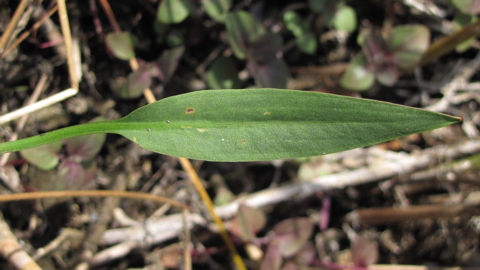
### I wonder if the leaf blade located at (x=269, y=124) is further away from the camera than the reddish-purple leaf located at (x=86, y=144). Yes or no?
no

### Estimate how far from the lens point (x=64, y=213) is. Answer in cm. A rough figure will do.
13

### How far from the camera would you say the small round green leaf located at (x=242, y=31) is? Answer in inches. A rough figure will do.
5

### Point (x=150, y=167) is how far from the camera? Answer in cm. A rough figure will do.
15

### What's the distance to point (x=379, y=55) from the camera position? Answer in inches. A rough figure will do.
6

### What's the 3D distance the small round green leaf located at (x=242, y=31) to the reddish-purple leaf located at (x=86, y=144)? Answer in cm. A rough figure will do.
5

